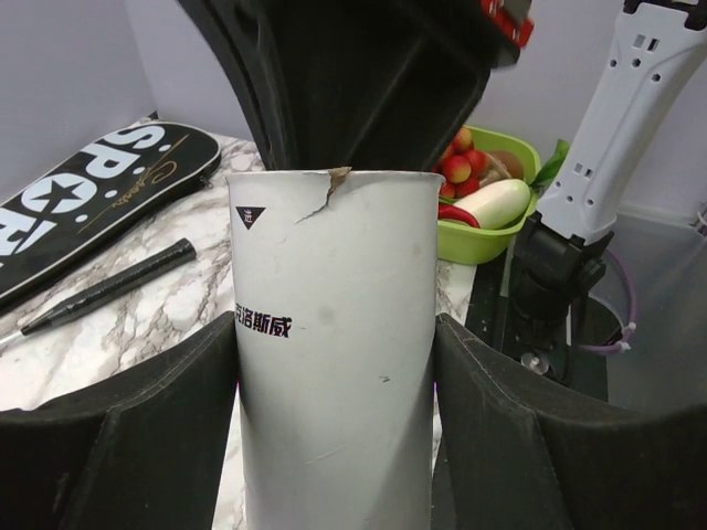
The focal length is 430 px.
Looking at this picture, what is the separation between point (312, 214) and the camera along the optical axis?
4.13 inches

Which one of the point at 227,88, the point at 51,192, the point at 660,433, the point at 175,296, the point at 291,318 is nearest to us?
the point at 660,433

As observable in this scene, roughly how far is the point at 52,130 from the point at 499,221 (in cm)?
72.7

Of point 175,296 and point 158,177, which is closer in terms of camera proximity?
point 175,296

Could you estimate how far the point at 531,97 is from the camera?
0.67 meters

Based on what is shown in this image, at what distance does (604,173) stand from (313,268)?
360 mm

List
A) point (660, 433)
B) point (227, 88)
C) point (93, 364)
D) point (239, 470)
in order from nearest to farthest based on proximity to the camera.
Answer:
point (660, 433) < point (239, 470) < point (93, 364) < point (227, 88)

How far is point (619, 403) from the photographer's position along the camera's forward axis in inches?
17.93

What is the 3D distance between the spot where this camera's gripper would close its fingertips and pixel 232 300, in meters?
0.42

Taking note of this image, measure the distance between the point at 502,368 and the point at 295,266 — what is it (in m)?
0.05

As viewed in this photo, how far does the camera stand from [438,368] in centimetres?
13.7

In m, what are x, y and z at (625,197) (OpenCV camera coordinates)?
(0.442, -0.120, 0.703)

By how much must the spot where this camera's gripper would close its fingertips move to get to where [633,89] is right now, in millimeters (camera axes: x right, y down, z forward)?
(221, -159, 183)

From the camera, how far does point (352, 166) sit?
0.12m

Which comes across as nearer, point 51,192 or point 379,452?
point 379,452

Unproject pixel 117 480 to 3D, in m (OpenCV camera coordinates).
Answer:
(-0.039, 0.034, 0.069)

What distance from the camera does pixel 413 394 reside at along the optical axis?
12.2cm

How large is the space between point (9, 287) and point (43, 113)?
334 millimetres

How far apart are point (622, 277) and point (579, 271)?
0.21 m

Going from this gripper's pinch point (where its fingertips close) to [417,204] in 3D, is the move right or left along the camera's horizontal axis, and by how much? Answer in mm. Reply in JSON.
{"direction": "right", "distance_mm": 22}

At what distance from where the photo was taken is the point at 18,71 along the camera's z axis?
0.64 m

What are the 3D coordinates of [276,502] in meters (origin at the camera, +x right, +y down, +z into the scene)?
(-0.023, 0.066, 0.122)

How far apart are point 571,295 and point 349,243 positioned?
43.9cm

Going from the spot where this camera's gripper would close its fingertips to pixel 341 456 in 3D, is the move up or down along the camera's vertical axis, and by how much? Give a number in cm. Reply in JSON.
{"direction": "down", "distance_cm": 3.1}

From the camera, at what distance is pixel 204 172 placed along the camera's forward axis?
27.80 inches

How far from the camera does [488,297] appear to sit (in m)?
0.56

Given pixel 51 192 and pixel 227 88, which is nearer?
pixel 51 192
